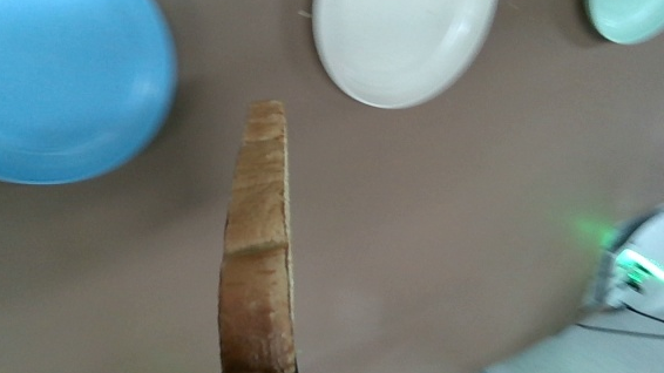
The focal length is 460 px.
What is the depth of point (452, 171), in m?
0.596
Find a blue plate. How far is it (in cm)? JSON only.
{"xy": [45, 60], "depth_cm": 35.5}
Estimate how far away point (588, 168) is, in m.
0.709
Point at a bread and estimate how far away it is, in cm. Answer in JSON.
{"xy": [256, 298], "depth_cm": 11.0}
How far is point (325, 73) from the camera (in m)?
0.459
